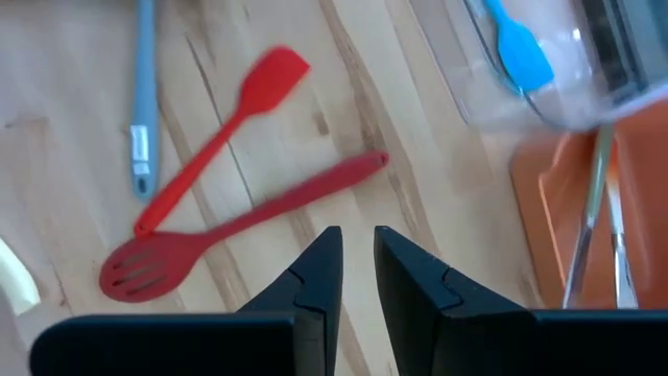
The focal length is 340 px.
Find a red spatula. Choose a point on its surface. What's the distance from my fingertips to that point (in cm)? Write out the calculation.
Where the fingertips would meet: at (365, 244), depth ≈ 10.9 cm
Red spatula: at (279, 69), depth ≈ 29.6 cm
Ahead = object depth − fingertip depth = 29.6 − 10.9 = 18.7 cm
Right of the fingertips ≈ -5.7 cm
Down from the fingertips ≈ -12.0 cm
Distance = √(ahead² + right² + down²) = √(18.7² + (-5.7)² + (-12.0)²) = 22.9 cm
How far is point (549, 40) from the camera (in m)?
0.319
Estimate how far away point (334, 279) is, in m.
0.072
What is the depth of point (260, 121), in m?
0.299
